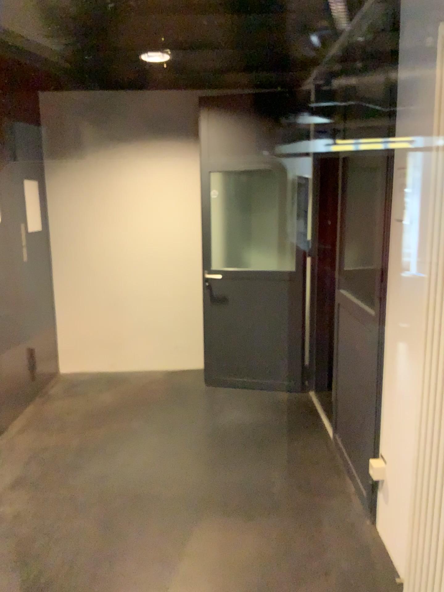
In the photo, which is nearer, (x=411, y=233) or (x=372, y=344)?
(x=411, y=233)

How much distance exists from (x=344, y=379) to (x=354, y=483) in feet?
1.92

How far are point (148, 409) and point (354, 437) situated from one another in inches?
68.9

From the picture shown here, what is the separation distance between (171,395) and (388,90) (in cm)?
289

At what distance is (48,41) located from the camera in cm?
299

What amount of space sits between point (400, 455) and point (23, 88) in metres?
3.61

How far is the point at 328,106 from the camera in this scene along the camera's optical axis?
3.13 m

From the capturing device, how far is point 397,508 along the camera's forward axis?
2.00 meters

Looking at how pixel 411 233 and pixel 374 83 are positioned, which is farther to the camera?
pixel 374 83

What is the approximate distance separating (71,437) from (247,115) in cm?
284

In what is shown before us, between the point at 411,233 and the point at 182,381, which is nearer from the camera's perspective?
the point at 411,233

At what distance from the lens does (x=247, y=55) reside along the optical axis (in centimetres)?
331

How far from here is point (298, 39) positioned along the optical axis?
3004 mm

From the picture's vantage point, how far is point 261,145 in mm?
4051

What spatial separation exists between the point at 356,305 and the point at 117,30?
81.5 inches

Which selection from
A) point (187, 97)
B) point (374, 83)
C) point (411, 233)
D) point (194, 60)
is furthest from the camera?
point (187, 97)

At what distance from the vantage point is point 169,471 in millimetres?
2982

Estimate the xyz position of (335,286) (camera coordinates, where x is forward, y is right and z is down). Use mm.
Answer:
(3223, 740, -18)

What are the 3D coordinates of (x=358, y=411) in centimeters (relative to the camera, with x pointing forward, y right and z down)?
(263, 73, 64)

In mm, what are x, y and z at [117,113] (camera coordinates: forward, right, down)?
(4422, -916, -1565)

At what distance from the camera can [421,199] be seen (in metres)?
1.88

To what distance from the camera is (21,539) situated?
2.41 meters

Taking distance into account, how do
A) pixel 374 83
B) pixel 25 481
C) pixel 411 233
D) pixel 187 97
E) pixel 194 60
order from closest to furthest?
pixel 411 233
pixel 374 83
pixel 25 481
pixel 194 60
pixel 187 97
